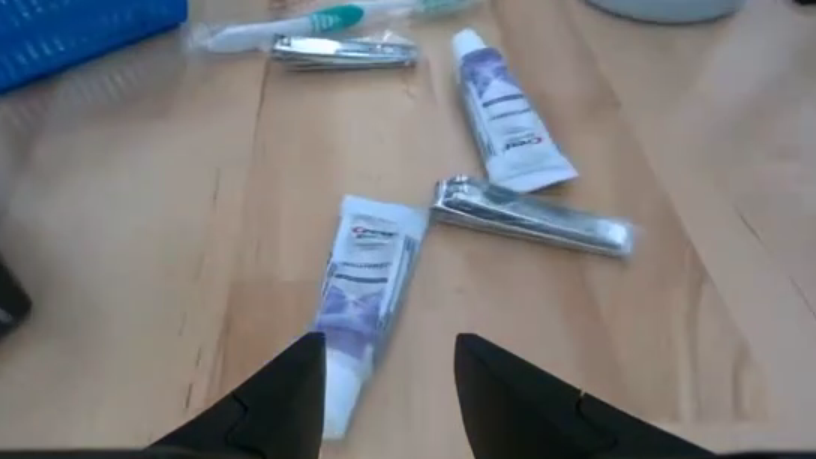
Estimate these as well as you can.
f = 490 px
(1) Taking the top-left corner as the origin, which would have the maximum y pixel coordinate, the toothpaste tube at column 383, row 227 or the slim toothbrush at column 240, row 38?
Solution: The toothpaste tube
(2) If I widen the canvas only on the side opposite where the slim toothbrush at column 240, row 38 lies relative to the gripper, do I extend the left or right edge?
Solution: Right
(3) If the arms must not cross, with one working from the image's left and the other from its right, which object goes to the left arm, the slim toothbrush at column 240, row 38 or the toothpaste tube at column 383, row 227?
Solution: The slim toothbrush
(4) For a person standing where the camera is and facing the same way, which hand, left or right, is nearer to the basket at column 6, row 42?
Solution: Left
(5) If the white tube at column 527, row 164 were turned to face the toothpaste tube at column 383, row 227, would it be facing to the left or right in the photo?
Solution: Left
